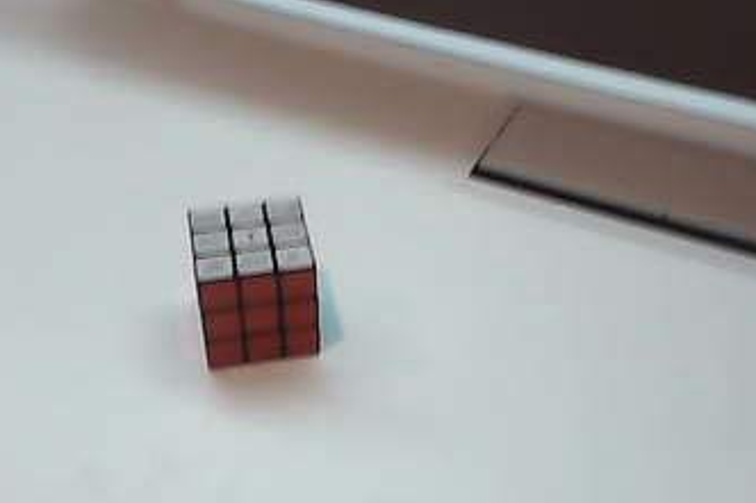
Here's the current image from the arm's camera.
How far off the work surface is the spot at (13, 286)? It's 0.000m up.
